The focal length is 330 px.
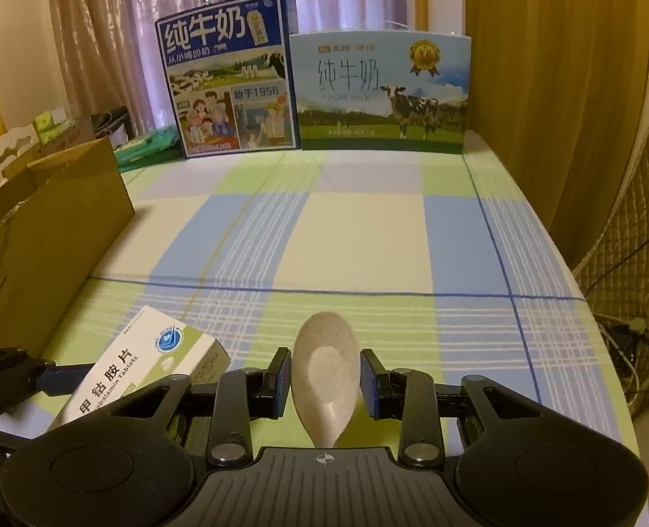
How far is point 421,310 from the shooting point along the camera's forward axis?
269mm

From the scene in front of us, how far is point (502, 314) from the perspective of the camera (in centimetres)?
25.8

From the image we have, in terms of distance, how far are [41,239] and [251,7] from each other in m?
0.43

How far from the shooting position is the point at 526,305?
26.1 centimetres

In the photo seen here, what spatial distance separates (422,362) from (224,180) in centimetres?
39.4

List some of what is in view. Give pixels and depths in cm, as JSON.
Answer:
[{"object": "speckled pale spoon", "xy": [326, 369], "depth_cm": 13.7}, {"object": "checked tablecloth", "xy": [360, 236], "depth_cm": 35.2}]

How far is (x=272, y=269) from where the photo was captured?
32.2 centimetres

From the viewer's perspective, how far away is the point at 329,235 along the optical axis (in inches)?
14.08

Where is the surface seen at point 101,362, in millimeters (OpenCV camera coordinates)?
(-141, 61, 168)

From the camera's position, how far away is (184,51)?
432 mm

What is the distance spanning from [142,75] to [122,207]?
136.2 centimetres

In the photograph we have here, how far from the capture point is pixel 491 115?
0.57m

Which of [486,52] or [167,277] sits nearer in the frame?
[167,277]

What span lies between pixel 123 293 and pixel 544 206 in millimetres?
875

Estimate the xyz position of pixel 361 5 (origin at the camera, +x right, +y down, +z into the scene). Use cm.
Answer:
(15.1, -105.5, 104.3)

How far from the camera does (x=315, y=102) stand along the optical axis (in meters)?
0.48

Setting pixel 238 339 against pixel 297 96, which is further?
pixel 297 96

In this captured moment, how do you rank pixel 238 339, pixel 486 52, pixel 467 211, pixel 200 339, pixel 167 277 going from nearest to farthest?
1. pixel 200 339
2. pixel 238 339
3. pixel 167 277
4. pixel 467 211
5. pixel 486 52
